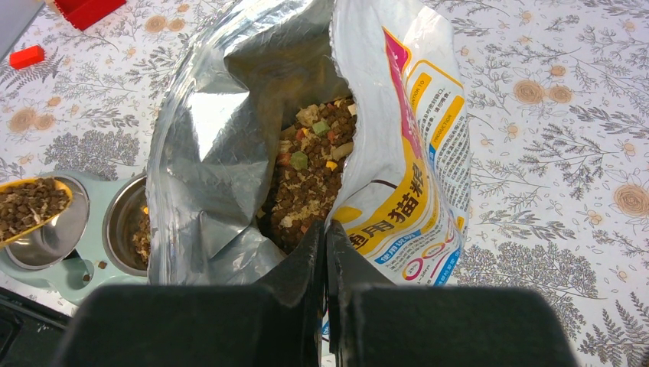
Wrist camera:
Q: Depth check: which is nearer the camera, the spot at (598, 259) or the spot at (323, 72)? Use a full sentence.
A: When the spot at (598, 259) and the spot at (323, 72) are compared by distance to the camera, the closer is the spot at (323, 72).
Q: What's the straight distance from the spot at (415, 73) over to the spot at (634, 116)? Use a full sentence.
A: distance from the spot at (415, 73) to the spot at (634, 116) is roughly 40.0 centimetres
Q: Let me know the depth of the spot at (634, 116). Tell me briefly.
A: The spot at (634, 116) sits 42.7 centimetres from the camera.
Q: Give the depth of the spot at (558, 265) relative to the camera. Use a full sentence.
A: Judging by eye, the spot at (558, 265) is 37.5 centimetres from the camera.
